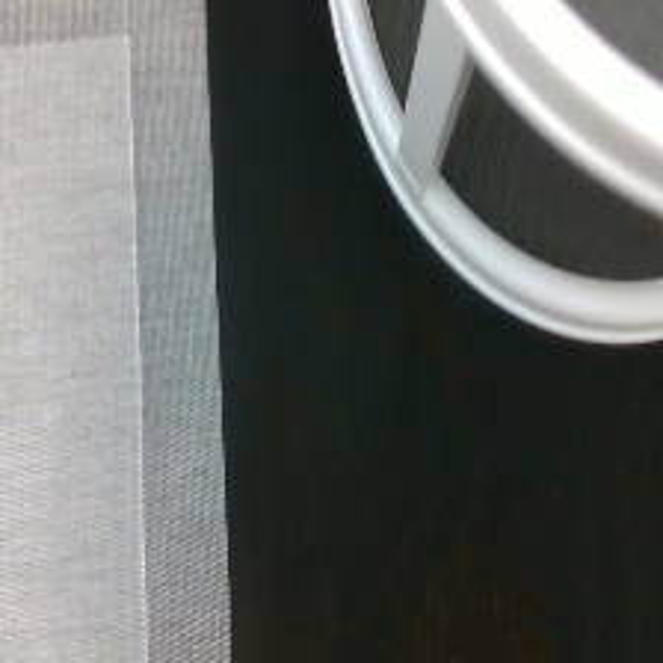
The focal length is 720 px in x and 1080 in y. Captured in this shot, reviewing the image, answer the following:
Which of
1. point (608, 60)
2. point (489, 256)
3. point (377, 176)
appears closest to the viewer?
point (608, 60)

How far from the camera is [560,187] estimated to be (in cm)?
38.0

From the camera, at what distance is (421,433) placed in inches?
14.98

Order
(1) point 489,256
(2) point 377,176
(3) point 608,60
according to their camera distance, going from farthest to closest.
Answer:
(2) point 377,176, (1) point 489,256, (3) point 608,60

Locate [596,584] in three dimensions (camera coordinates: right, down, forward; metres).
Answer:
(0.130, 0.086, 0.375)

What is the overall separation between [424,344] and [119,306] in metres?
0.162

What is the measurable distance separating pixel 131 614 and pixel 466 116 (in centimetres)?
24.2

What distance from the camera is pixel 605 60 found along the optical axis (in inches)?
8.39

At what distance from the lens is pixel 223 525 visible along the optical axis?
375 millimetres

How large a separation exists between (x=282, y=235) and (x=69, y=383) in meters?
0.122

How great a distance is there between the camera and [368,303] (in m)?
0.386

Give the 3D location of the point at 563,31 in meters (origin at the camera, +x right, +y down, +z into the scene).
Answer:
(0.065, -0.059, 0.214)

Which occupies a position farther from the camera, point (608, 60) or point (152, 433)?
point (152, 433)

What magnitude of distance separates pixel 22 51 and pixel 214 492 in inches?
7.52

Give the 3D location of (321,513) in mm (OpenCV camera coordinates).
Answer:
(-11, 63, 376)

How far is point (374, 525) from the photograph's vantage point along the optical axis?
1.233ft

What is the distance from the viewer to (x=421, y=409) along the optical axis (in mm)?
381

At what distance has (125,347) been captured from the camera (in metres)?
0.384

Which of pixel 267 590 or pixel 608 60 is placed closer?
pixel 608 60

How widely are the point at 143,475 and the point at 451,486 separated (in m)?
0.160

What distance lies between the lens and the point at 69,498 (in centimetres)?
37.6

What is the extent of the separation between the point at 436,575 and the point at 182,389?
0.483 feet

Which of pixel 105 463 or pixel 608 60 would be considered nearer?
pixel 608 60
